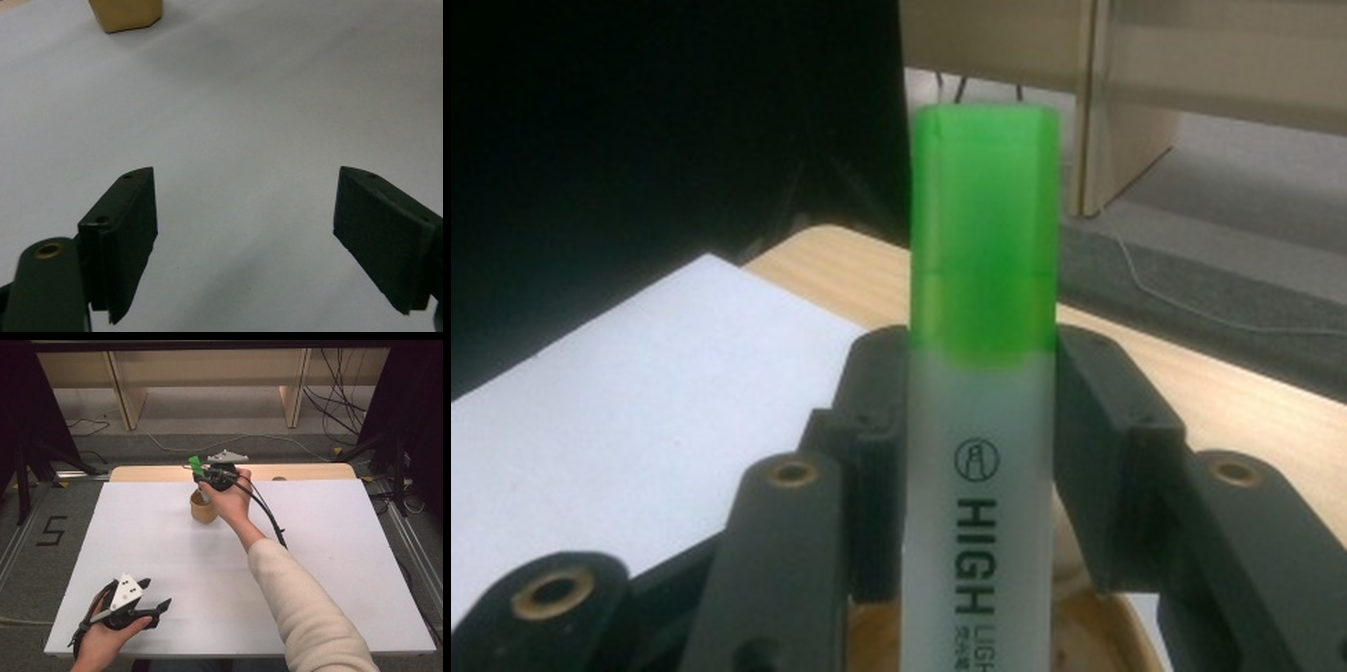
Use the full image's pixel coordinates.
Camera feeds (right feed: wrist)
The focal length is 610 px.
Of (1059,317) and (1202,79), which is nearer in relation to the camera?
(1059,317)

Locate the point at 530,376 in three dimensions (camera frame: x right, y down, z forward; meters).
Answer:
(-0.203, 0.023, 0.345)

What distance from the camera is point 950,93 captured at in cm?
235.8

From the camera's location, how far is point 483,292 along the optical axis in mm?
880

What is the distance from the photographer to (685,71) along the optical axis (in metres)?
1.004

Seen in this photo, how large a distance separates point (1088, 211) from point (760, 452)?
1503 millimetres

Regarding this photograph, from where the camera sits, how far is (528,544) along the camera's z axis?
0.263 m

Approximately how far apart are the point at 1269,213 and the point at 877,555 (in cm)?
182.3

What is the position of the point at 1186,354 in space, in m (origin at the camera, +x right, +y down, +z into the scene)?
(0.154, 0.010, 0.319)

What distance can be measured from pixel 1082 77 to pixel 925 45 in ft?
1.566

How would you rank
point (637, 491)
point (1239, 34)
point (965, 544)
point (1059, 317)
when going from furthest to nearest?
point (1239, 34) → point (1059, 317) → point (637, 491) → point (965, 544)

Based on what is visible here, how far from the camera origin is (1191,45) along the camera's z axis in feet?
4.150

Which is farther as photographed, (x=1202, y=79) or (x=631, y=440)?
(x=1202, y=79)

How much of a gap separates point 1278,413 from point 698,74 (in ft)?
3.339

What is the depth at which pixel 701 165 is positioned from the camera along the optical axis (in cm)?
109.2

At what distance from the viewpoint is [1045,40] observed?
56.00 inches

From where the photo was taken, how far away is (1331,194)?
1600 mm

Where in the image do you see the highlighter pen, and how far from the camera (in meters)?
(978,407), 0.091 meters
